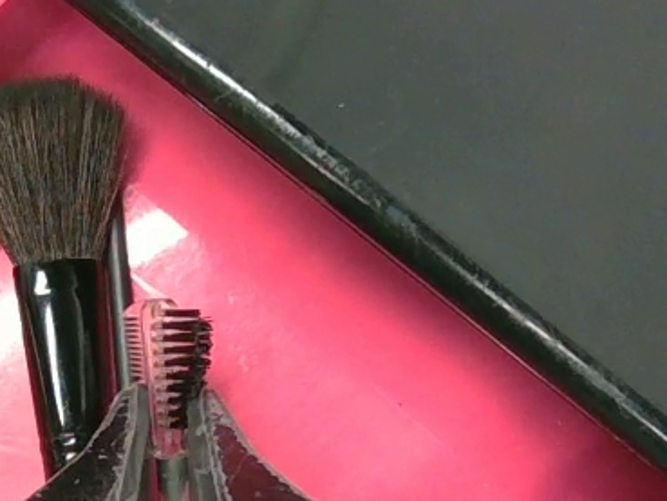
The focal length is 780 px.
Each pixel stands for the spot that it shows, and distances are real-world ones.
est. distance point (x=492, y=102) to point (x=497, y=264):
0.031 m
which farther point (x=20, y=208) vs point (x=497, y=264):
Point (x=20, y=208)
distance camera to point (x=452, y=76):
0.143 m
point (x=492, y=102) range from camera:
0.143 m
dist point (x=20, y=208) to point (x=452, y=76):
0.085 m
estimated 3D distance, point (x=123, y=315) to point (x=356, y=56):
0.063 m
